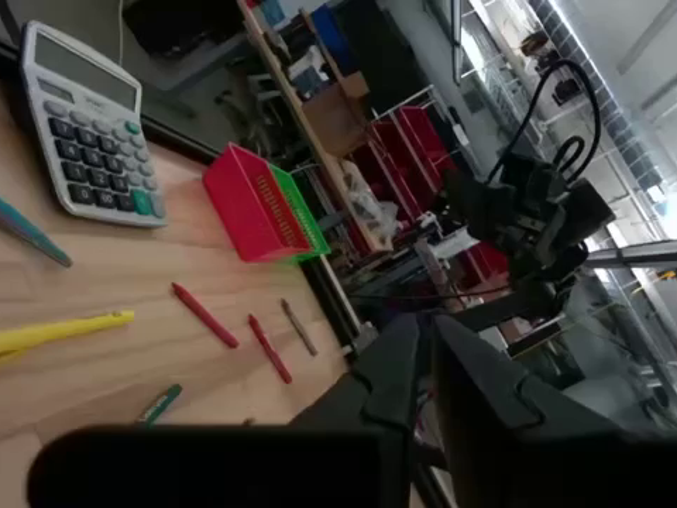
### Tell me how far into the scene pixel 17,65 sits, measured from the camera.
Approx. 1.2 feet.

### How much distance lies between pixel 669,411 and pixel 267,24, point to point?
Approx. 16.5 feet.

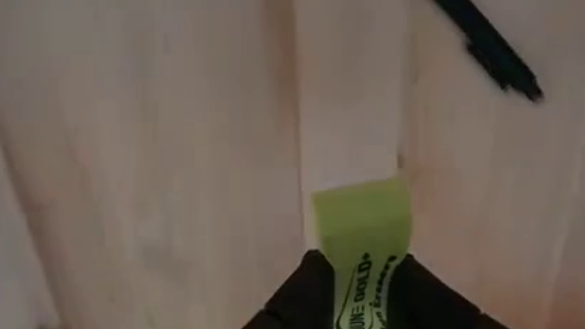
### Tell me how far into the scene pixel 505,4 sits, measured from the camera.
Approx. 0.7 feet.

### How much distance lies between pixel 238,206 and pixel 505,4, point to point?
Approx. 0.5 feet.

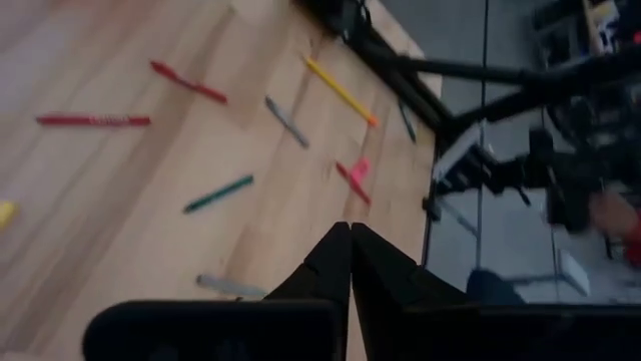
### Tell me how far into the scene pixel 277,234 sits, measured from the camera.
Approx. 1.3 feet.

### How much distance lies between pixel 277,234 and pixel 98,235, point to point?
Approx. 0.6 feet.

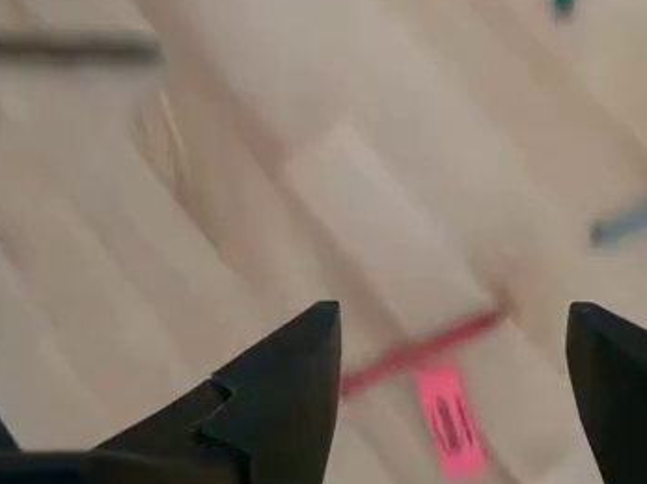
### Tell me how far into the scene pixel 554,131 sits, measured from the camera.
Approx. 0.9 feet.

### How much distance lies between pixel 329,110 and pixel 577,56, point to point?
Approx. 0.4 feet.

